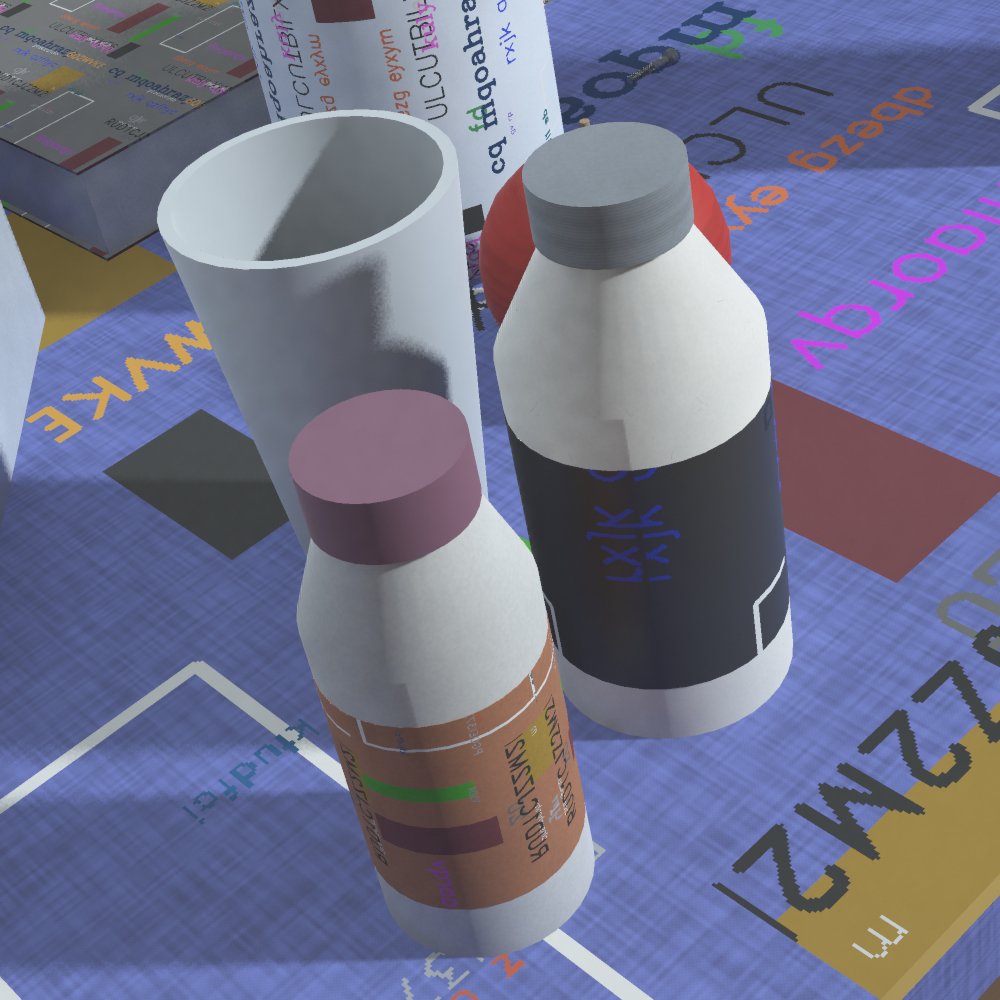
From where the picture was taken, the bolt at pixel (666,59) is about 61 cm away.
Of the two, the bottle at pixel (438,678) and the cup at pixel (334,299), the farther is the cup.
Looking at pixel (295,569) and pixel (570,885), the one further back is pixel (295,569).
Straight-line distance, the bolt at pixel (666,59) to the bottle at pixel (438,678): 37 cm.
The range from the camera to pixel (673,406) is 33 cm.
Behind pixel (568,739), at a greater camera distance, sits pixel (253,408), by 6 cm.
Pixel (382,272) is at a depth of 36 cm.
Pixel (123,169) lies at roughly 57 cm from the camera.
